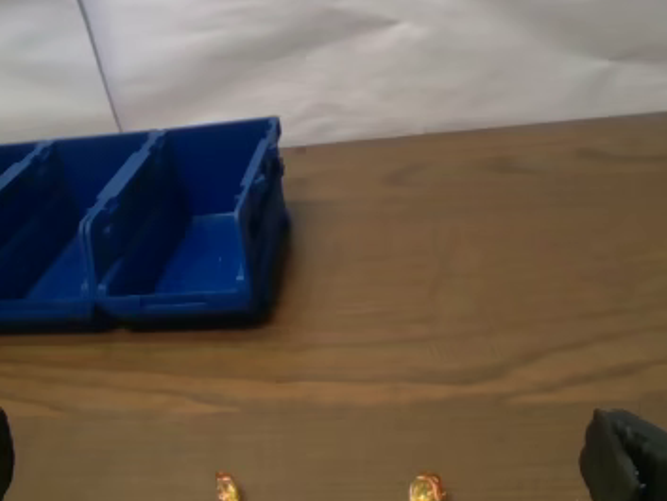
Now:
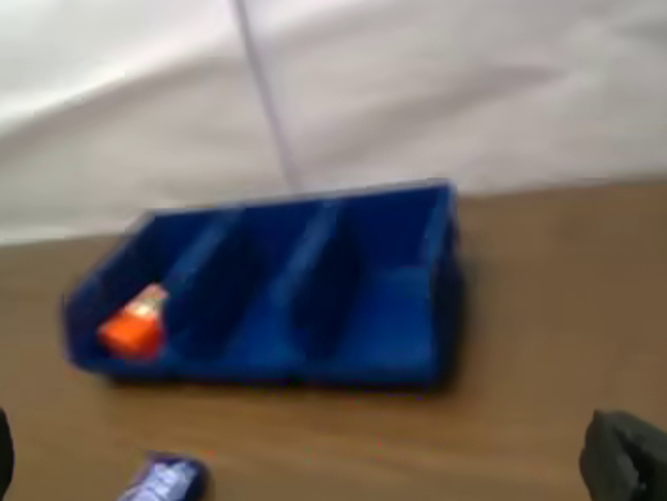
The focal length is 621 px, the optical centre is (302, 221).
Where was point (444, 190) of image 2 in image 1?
[271, 123]
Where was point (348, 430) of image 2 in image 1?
[159, 366]
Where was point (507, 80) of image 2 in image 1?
[340, 25]
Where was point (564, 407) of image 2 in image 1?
[377, 332]
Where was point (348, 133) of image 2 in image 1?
[180, 73]
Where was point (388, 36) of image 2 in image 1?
out of view
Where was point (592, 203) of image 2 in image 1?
[417, 152]
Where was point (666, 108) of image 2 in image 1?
[484, 63]
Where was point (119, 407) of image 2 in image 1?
out of view
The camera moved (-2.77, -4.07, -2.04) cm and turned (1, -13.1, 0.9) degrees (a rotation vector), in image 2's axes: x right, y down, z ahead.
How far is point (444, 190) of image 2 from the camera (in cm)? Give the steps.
Match in image 1: (271, 123)
Lens distortion: small
With the camera's turn undone = (271, 123) rotated by (-1, 13.1, -0.9) degrees = (413, 132)
Disparity in y = 132 - 190 = -58 px
Pixels from centre = 132 - 221 = -89 px
Depth = (focal length * move down - pixels from centre * move ahead) / disparity = (621 * (-4.07) - (-89) * (-2.04)) / (-58) = (-2527.47 - 181.56) / (-58) = -2709.03 / (-58) = 46.7 cm
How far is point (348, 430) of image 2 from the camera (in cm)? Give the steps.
Match in image 1: (159, 366)
Lens distortion: small
With the camera's turn undone = (159, 366) rotated by (-1, 13.1, -0.9) degrees = (305, 375)
Disparity in y = 375 - 430 = -55 px
Pixels from centre = 375 - 221 = 154 px
Depth = (focal length * move down - pixels from centre * move ahead) / disparity = (621 * (-4.07) - 154 * (-2.04)) / (-55) = (-2527.47 - (-314.16)) / (-55) = -2213.31 / (-55) = 40.2 cm
